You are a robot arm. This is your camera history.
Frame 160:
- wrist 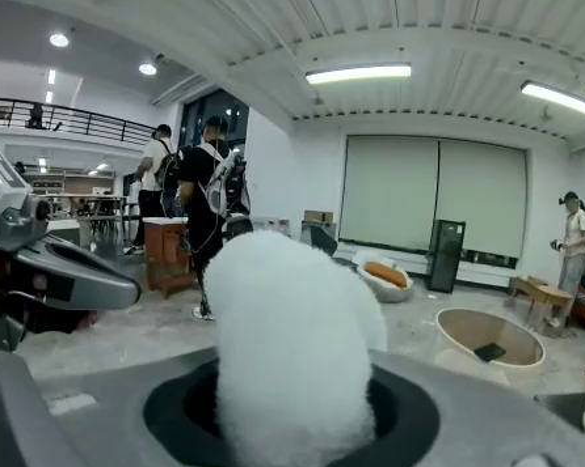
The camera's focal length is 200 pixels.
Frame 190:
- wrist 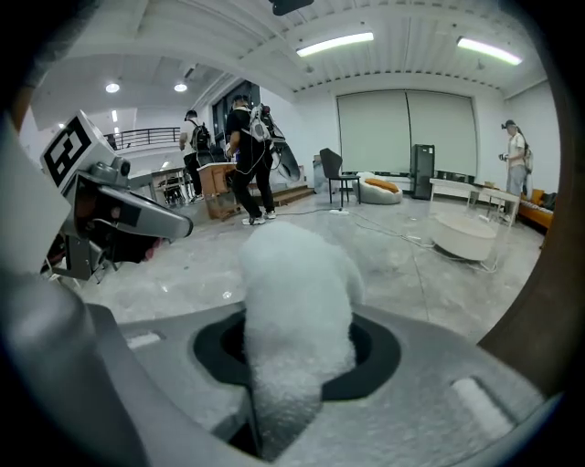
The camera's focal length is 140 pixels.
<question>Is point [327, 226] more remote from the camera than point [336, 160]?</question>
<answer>Nope</answer>
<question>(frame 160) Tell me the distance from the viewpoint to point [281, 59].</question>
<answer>I'd say 6.5 feet.</answer>
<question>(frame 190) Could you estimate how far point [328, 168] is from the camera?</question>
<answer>It's 6.2 feet away.</answer>
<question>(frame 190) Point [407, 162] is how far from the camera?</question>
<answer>About 8.7 feet from the camera.</answer>
